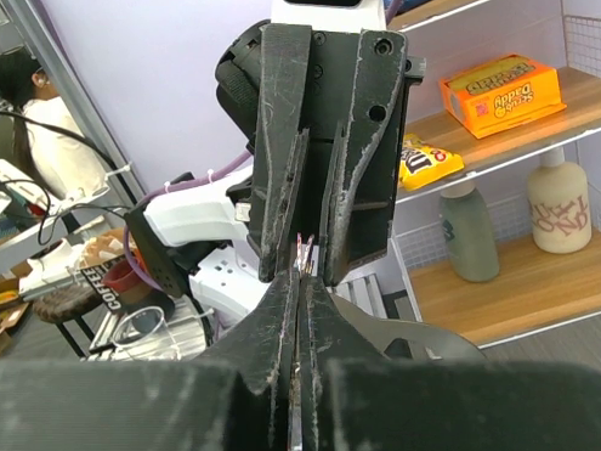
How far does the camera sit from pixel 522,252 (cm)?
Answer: ~71.0 cm
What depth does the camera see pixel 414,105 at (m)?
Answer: ~0.666 m
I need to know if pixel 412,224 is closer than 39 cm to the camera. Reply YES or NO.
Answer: NO
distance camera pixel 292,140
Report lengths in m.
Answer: ~0.189 m
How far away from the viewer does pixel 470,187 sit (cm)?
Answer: ~63.8 cm
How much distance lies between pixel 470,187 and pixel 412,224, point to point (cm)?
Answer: ~12.9 cm
